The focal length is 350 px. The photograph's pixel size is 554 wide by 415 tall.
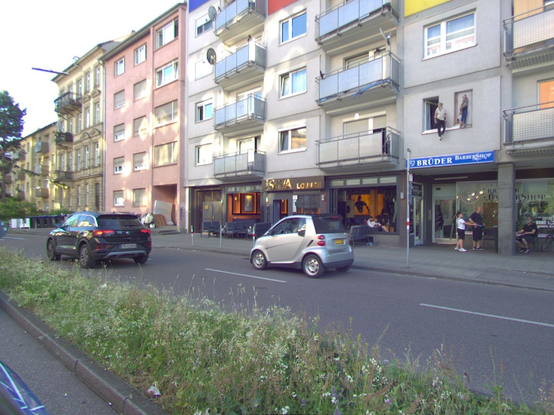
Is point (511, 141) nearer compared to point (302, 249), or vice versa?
point (302, 249)

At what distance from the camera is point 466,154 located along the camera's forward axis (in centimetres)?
1205

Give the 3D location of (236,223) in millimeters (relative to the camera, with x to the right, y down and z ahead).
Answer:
(-2298, 876, 19633)

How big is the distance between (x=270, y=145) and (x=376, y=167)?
6.25 m

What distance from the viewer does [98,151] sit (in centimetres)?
3327

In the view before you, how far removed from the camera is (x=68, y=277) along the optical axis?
7412 mm

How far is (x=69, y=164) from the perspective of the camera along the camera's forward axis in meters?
39.5

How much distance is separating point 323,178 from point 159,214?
1528 centimetres

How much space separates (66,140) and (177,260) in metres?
33.9

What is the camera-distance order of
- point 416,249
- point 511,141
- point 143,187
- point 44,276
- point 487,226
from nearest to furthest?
point 44,276 < point 511,141 < point 416,249 < point 487,226 < point 143,187

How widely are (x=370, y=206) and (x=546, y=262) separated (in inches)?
417

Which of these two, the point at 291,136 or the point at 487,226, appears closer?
the point at 487,226

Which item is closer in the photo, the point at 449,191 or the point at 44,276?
the point at 44,276

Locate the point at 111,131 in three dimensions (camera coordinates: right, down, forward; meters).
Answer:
(-15.14, -6.73, 31.90)

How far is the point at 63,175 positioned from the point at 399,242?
1438 inches

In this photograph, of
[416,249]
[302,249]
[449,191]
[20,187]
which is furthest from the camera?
[20,187]

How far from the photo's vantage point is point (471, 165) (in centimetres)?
1242

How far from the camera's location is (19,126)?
4139 cm

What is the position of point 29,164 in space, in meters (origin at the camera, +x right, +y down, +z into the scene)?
(-34.56, -5.80, 48.96)

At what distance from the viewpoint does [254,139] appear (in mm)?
20384

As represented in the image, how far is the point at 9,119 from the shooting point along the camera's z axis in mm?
40481

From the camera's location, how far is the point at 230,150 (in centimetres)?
2144

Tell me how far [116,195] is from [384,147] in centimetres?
2560
